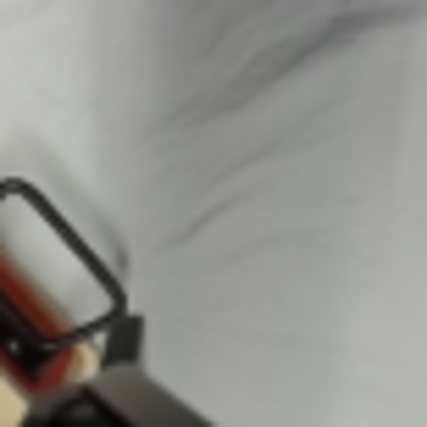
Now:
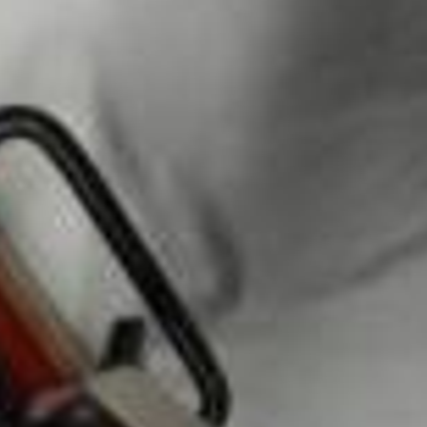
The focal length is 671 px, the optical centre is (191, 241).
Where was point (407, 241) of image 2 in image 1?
[207, 214]
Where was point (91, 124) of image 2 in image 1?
[42, 181]
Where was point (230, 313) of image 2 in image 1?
[128, 267]
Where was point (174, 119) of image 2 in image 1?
[83, 173]
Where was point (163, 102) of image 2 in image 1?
[76, 165]
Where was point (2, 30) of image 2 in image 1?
out of view
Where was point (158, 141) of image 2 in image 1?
[77, 185]
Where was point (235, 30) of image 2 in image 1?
[105, 127]
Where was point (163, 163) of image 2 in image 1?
[81, 195]
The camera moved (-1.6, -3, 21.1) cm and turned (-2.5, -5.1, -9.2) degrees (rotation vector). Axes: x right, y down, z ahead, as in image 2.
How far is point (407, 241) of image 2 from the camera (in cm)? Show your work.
Same point in image 1: (207, 214)
Lens distortion: small
With the camera's turn undone = (207, 214) rotated by (2.5, 5.1, 9.2) degrees = (273, 192)
Disparity in x = 273 − 407 = -134 px
Pixels from centre = 273 − 191 = 82 px
Depth = (focal length × move right − pixels from centre × move ahead) ÷ disparity = (671 × (-1.6) − 82 × 21.1) ÷ (-134) = (-1073.6 − 1730.2) ÷ (-134) = -2803.8 ÷ (-134) = 20.9 cm
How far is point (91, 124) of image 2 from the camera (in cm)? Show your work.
Same point in image 1: (42, 181)
Lens distortion: small
With the camera's turn undone = (42, 181) rotated by (2.5, 5.1, 9.2) degrees = (116, 134)
Disparity in x = 116 − 91 = 25 px
Pixels from centre = 116 − 191 = -75 px
Depth = (focal length × move right − pixels from centre × move ahead) ÷ disparity = (671 × (-1.6) − (-75) × 21.1) ÷ 25 = (-1073.6 − (-1582.5)) ÷ 25 = 508.9 ÷ 25 = 20.4 cm
